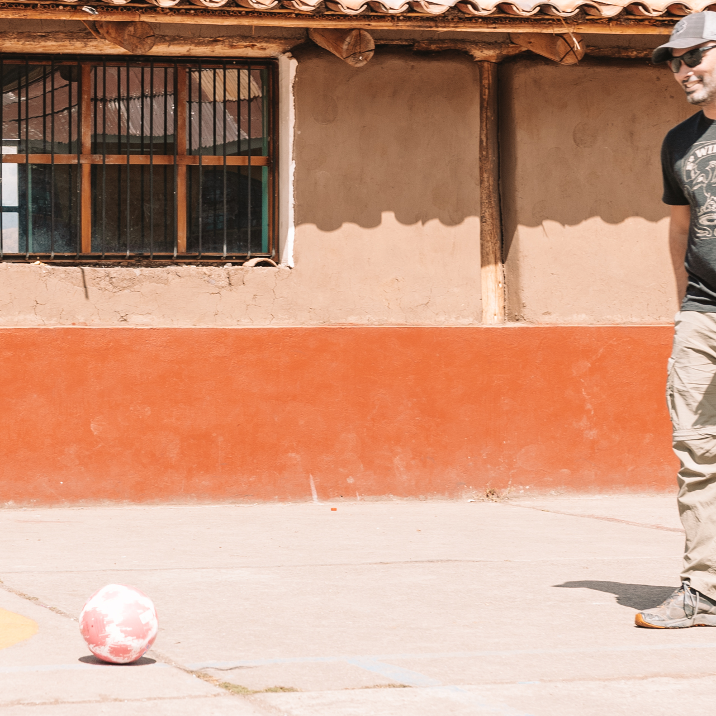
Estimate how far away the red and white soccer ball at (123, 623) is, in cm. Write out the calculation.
Edges: (117, 584), (117, 663)
True size ≈ 23.1 cm
Size in the image = 663 - 584 = 79 px
Focal length ≈ 1650 px
Depth = focal length · true size / size in the image = 1650 · 23.1 / 79 = 482.5 cm
